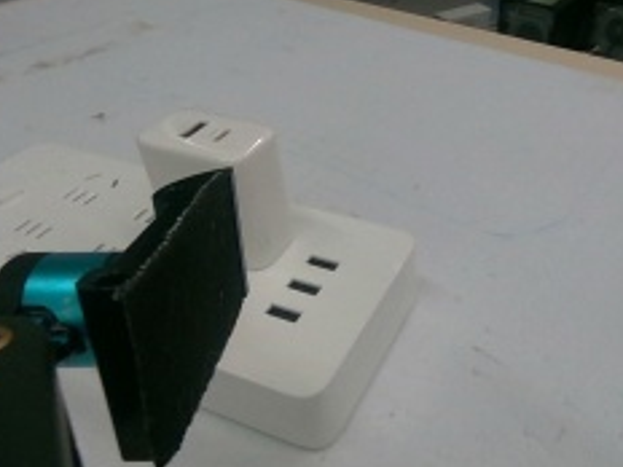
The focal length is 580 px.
**Question:** camera to the spot at pixel column 355, row 17 distance pls
**Answer:** Estimated at 0.518 m.

**Question:** Say the depth of the spot at pixel column 138, row 261.
**Answer:** Around 0.082 m.

**Question:** Need the camera-distance difference: the spot at pixel column 562, row 202 minus the white adapter at column 259, row 194.
**Answer:** Just about 0.073 m.

**Question:** Depth-wise, which is further back, the spot at pixel column 345, row 269 or the spot at pixel column 178, row 210?
**Answer:** The spot at pixel column 345, row 269.

**Question:** What's the camera depth reading for the spot at pixel column 353, row 108?
**Answer:** Roughly 0.381 m from the viewpoint.

**Question:** Tell me the distance between the spot at pixel column 138, row 261 and the white adapter at column 259, row 194.
**Answer:** approx 0.127 m

**Question:** How much is the distance from the spot at pixel column 355, row 17 to the spot at pixel column 562, row 202?
**Answer:** 0.308 m or so.

**Question:** What depth does the camera see the spot at pixel column 490, row 315 at?
**Answer:** Roughly 0.229 m.

